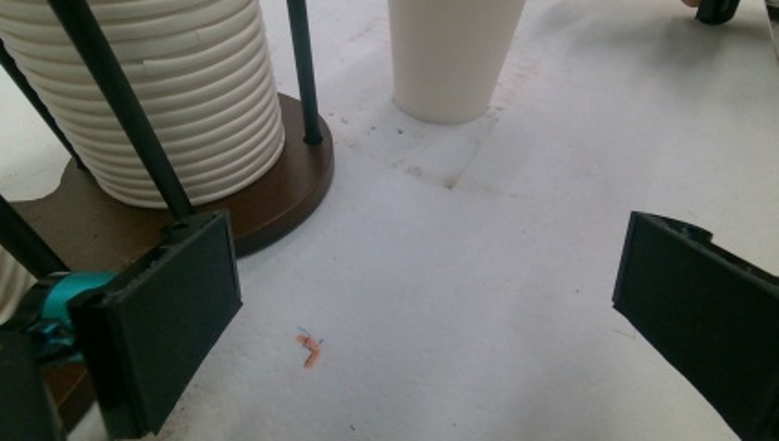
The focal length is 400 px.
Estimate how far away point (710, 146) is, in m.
0.205
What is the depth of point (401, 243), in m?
0.152
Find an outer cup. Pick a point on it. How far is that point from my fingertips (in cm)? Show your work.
Where the fingertips would meet: pixel (423, 246), depth ≈ 11.4 cm
Outer cup: pixel (452, 33), depth ≈ 17.2 cm
Ahead = object depth - fingertip depth = 17.2 - 11.4 = 5.8 cm
Right of the fingertips ≈ 1.8 cm
Down from the fingertips ≈ -8.8 cm
Total distance = √(ahead² + right² + down²) = √(5.8² + 1.8² + (-8.8)²) = 10.7 cm
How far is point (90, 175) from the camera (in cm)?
15.7
